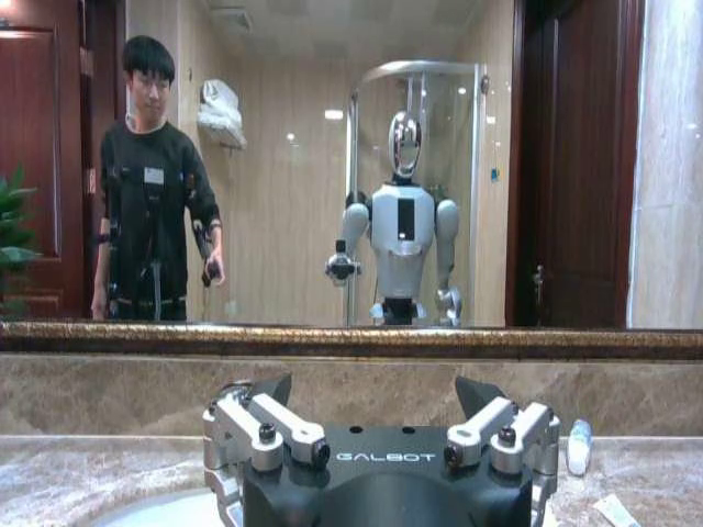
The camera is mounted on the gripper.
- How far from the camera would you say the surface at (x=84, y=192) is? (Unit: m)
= 1.916
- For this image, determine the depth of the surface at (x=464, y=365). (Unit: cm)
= 75.2
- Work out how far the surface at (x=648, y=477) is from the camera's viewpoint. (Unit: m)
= 0.637
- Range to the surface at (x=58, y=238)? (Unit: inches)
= 74.3
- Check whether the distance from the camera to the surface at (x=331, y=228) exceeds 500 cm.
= no
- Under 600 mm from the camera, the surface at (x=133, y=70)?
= no
